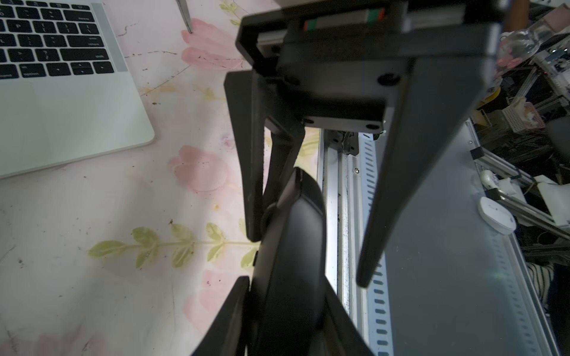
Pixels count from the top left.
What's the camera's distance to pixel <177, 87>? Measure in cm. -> Approx. 27.6 cm.
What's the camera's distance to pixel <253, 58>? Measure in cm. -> Approx. 10.8 cm.
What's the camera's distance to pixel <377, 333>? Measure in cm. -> Approx. 26.3 cm.
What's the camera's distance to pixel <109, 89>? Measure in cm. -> Approx. 23.1 cm.
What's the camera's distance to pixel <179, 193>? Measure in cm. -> Approx. 22.7 cm.
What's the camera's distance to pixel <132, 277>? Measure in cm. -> Approx. 18.5 cm.
